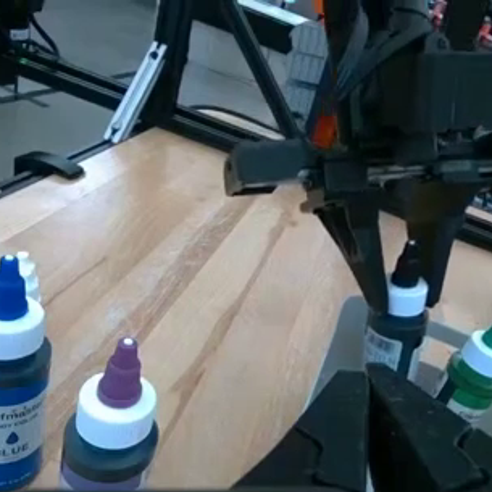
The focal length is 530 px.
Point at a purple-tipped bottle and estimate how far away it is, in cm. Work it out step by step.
Position in the image: (112, 425)
Edges: (76, 413), (155, 413)
Apparent size = 155 - 76 = 79 px
True size ≈ 2.7 cm
Depth = focal length * true size / apparent size = 530 * 2.7 / 79 = 18.1 cm
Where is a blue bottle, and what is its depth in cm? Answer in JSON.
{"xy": [5, 349], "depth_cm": 20.4}
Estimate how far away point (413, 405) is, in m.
0.08
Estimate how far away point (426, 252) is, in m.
0.29
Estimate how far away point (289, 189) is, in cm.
68.8
